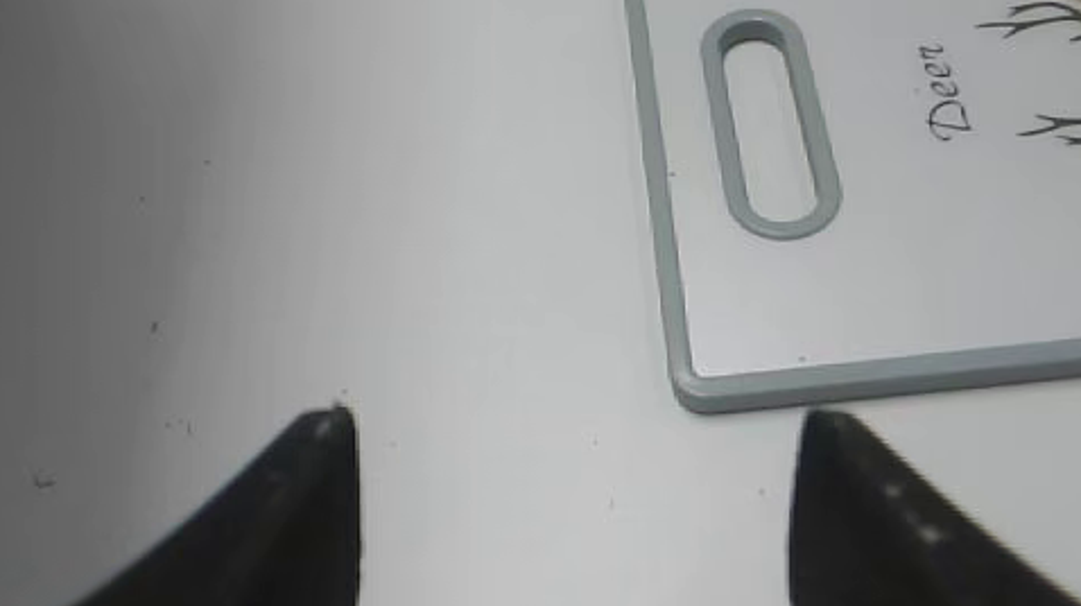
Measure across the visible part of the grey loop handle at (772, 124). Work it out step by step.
Real size ~ 3.9 cm
Opposite edges: (715, 136), (822, 114)
Size in pixels = sqrt((822 - 715)**2 + (136 - 114)**2) = 109 px
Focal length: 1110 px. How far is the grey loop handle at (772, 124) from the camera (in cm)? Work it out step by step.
Distance from the camera = focal length * real size / size in pixels = 1110 * 3.9 / 109 = 39.7 cm
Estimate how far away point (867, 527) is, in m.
0.09
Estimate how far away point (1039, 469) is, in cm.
32.8
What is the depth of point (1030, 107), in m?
0.40
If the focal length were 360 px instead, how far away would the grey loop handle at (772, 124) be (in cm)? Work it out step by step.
Distance from the camera = focal length * real size / size in pixels = 360 * 3.9 / 109 = 12.9 cm
